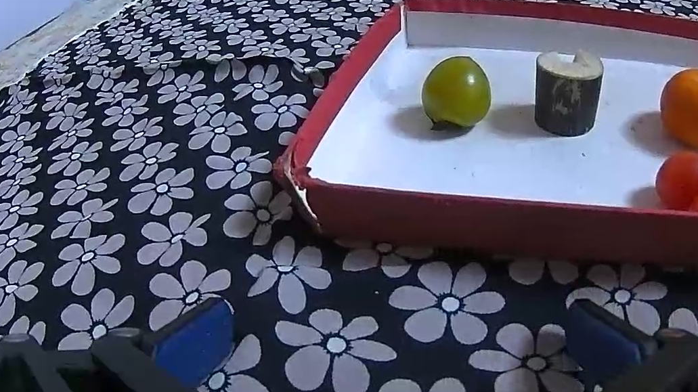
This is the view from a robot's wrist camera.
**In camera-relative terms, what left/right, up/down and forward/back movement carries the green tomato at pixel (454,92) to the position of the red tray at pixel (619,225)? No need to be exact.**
Right by 0.05 meters; down by 0.06 meters; back by 0.08 meters

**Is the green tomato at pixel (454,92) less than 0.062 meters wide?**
Yes

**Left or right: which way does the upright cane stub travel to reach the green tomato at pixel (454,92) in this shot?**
Left

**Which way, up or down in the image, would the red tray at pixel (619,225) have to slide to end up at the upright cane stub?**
Up

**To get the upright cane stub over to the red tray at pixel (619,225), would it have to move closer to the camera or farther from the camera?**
Closer

